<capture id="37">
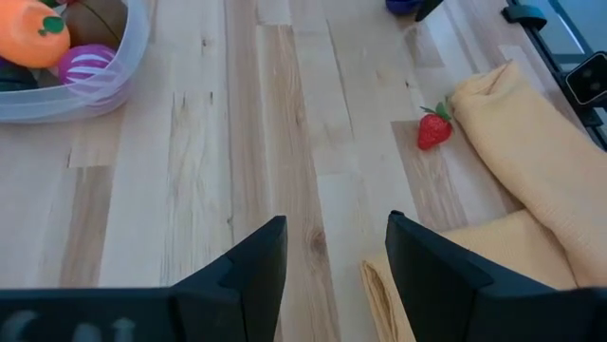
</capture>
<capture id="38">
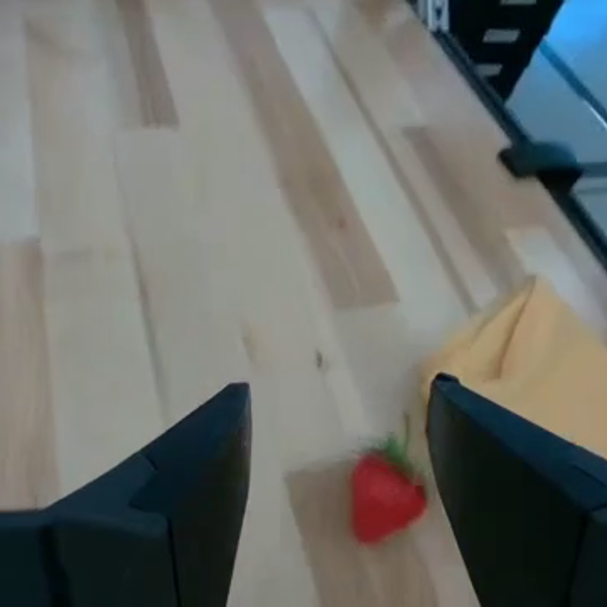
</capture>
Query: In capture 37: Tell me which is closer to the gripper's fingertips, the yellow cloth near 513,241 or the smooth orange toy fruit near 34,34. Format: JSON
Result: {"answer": "yellow cloth"}
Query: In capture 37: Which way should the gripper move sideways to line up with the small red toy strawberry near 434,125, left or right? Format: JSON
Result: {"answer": "right"}
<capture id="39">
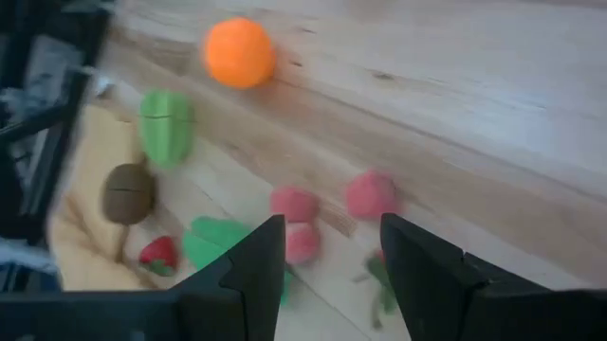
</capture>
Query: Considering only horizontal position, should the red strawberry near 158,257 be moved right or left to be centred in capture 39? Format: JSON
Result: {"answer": "right"}
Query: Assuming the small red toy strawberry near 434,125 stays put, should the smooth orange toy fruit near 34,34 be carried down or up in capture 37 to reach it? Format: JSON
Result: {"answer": "down"}
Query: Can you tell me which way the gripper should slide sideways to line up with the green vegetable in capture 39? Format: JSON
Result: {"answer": "left"}
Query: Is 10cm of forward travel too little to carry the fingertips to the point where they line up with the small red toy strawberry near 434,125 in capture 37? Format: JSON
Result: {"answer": true}
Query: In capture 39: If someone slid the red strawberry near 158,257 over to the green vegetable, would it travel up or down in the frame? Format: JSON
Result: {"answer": "up"}
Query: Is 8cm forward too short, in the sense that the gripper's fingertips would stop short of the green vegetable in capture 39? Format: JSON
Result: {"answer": true}
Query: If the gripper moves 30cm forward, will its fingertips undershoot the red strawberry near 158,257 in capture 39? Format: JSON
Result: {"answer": false}
